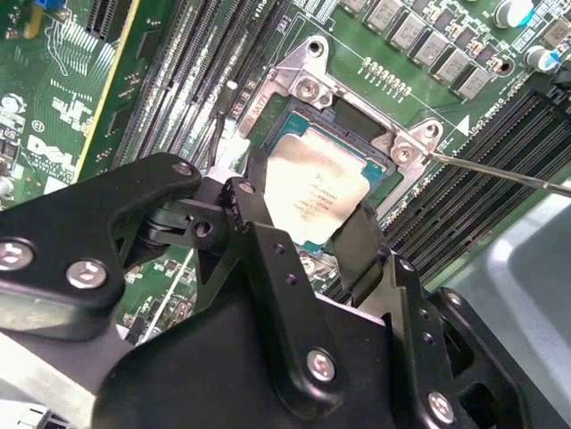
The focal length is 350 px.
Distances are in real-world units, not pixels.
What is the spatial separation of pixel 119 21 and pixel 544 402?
0.563 feet

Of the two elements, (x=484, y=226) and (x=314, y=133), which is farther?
(x=484, y=226)

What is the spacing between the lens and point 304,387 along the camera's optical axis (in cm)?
5.7

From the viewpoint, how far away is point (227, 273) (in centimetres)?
9.2

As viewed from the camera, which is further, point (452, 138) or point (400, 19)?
point (452, 138)

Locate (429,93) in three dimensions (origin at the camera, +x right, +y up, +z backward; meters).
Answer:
(0.056, 0.046, -0.135)

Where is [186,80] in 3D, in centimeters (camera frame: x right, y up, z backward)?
(-3.8, 5.1, -13.5)

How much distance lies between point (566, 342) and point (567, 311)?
0.012 meters

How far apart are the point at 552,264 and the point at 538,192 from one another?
32 millimetres

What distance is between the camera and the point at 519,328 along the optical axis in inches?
5.51

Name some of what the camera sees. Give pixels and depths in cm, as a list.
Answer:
- open socket (352, 113): 13.9 cm
- cpu (314, 186): 14.9 cm

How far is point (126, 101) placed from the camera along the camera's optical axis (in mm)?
127

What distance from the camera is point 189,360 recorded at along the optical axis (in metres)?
0.060

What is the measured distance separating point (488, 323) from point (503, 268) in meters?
0.027

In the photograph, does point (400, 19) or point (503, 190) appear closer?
point (400, 19)

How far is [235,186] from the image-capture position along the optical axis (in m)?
0.108

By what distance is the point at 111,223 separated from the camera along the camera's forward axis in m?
0.073

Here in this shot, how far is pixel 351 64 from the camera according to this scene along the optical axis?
131 millimetres
